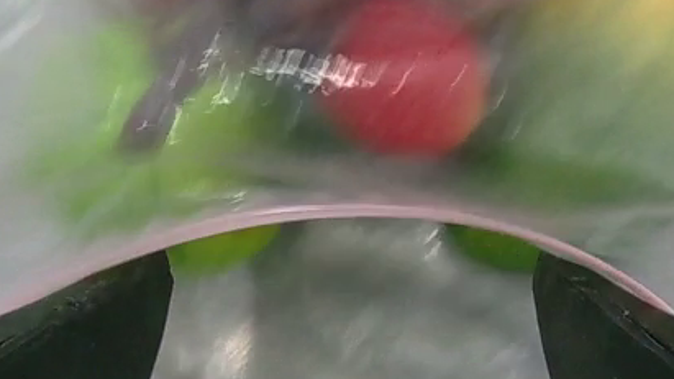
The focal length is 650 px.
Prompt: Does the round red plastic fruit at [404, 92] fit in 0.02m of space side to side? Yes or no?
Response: No

